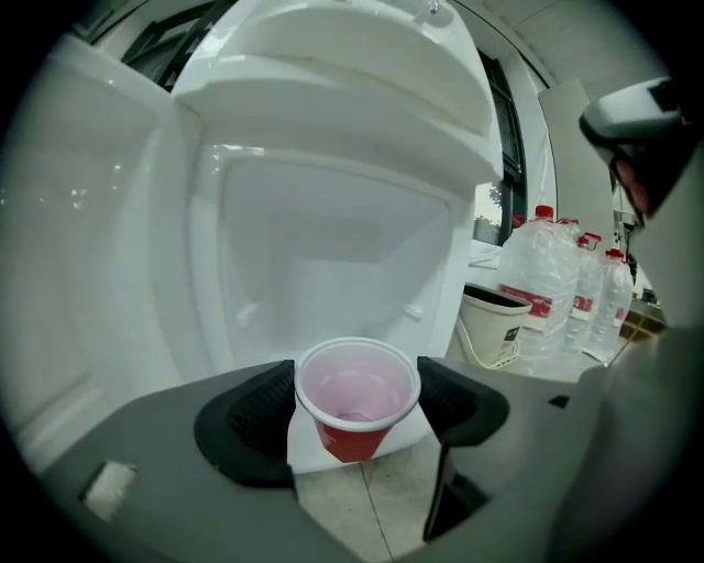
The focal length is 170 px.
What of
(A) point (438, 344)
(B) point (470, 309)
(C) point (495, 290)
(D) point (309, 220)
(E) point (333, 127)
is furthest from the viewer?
(C) point (495, 290)

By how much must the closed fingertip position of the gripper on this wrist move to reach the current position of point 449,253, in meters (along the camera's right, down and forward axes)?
(0.102, -0.084, 0.067)

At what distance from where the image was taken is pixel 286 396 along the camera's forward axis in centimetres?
6.9

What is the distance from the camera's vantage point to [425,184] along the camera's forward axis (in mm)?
148

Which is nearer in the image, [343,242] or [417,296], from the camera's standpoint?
[417,296]

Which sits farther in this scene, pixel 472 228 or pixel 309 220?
pixel 309 220

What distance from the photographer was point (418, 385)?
74 millimetres

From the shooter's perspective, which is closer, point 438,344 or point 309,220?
point 438,344

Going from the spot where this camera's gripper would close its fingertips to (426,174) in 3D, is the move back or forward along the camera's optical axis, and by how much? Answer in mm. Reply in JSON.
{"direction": "forward", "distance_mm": 33}

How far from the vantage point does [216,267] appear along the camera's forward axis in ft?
0.36

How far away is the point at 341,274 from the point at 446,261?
181mm

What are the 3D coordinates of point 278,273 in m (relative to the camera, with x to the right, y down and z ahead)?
(-0.129, -0.012, 0.267)

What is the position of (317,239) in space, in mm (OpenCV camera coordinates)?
(-64, -70, 276)

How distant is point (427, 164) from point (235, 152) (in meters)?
0.17

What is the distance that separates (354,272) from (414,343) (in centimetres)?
16.2

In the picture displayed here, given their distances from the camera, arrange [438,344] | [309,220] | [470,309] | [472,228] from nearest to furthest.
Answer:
[472,228] → [438,344] → [309,220] → [470,309]

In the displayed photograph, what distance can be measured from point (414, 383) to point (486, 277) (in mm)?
654

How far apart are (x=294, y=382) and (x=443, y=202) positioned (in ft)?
0.69

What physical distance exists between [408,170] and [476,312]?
1.021 ft

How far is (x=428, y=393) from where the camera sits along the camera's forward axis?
0.229 feet

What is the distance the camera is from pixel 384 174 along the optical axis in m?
0.14

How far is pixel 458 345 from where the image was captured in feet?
1.09

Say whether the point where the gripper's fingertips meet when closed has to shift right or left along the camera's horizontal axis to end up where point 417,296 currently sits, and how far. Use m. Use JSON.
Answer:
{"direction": "right", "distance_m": 0.080}

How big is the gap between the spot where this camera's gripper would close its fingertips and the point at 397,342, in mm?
176

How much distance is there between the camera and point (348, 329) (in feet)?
1.10

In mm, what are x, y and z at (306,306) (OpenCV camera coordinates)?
(-89, 49, 298)

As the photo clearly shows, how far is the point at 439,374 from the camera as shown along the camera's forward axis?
6.4cm
